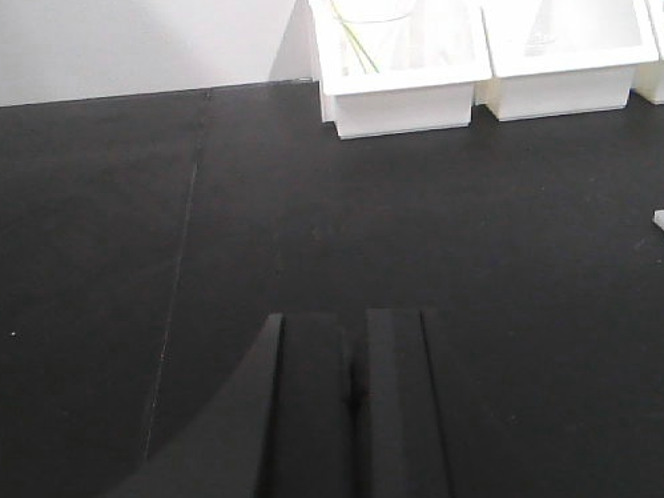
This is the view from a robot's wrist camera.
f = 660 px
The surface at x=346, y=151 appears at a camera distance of 597mm.
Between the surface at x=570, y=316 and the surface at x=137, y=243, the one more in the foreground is the surface at x=570, y=316.
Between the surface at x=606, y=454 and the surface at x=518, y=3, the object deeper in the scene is the surface at x=518, y=3.
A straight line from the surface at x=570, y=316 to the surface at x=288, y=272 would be 180mm long.
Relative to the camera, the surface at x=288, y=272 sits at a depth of 440mm.
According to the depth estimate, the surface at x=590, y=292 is 398mm from the camera.
